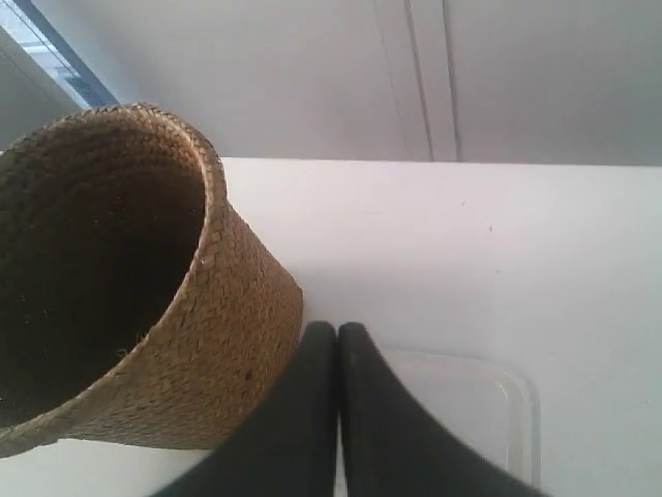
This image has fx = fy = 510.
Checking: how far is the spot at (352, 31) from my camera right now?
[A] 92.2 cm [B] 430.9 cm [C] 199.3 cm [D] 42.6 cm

[A]

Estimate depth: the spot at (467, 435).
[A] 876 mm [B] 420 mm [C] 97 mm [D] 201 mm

[B]

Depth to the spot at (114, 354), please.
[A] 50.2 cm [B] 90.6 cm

[A]

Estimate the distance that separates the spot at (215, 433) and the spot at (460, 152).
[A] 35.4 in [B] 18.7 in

[A]

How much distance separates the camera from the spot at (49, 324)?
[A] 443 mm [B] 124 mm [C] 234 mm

[A]

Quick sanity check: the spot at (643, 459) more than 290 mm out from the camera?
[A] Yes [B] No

[A]

